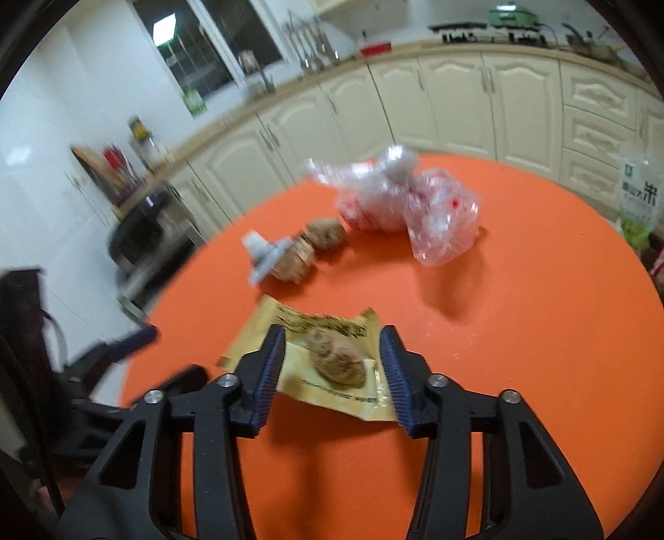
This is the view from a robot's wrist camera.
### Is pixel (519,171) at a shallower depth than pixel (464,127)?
Yes.

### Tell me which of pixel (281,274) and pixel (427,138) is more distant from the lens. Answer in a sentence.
I'd go with pixel (427,138).

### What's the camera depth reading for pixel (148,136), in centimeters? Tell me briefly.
111.5 cm from the camera.

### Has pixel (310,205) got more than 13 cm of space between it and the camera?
Yes.

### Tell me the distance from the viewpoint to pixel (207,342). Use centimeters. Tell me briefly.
Looks like 21.6 cm.

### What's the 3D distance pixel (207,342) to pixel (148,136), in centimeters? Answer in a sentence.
My estimate is 159.3 cm.

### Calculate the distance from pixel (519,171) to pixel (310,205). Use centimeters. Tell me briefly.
Somewhere around 24.7 cm.

